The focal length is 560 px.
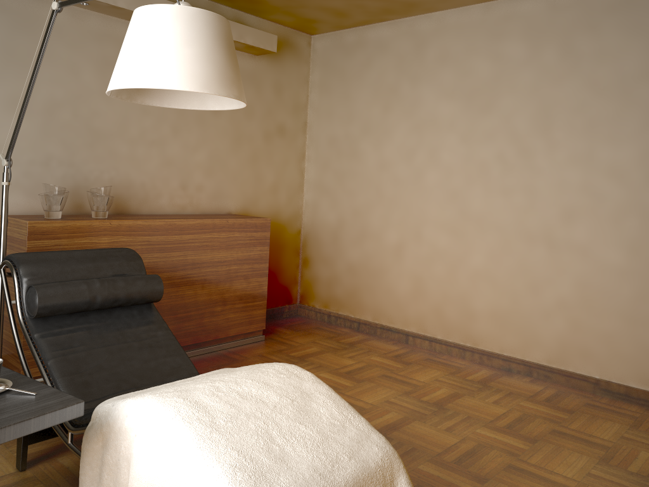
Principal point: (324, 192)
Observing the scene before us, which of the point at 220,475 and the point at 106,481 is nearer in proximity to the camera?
the point at 220,475

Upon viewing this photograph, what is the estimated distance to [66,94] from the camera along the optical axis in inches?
134

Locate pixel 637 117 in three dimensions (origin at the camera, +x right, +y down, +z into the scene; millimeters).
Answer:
(1799, -434, 3219)

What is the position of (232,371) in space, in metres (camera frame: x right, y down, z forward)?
(-0.32, 0.63, 1.97)

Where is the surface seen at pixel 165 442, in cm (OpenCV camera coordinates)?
(-42, 66, 149)

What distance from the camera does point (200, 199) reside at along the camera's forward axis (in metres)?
4.15

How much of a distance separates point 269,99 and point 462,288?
2135 mm

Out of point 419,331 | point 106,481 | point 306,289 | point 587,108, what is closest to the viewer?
point 106,481

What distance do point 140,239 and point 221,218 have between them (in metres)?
0.63

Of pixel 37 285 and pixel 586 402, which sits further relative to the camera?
pixel 586 402

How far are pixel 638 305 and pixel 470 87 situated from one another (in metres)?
1.74

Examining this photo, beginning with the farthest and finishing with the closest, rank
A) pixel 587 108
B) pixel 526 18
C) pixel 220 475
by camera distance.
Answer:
pixel 526 18 > pixel 587 108 > pixel 220 475

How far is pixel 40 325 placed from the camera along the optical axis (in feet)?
7.28

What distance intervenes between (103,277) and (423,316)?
245cm

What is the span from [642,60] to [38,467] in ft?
11.8

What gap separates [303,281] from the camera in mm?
4951

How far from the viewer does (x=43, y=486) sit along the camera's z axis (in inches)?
80.9

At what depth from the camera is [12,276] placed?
7.55ft

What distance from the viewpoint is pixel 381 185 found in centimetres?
441

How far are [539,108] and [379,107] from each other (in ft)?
4.18

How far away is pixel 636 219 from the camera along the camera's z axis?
321 cm

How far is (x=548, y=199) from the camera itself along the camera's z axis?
3.54m

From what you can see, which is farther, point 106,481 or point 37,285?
point 37,285
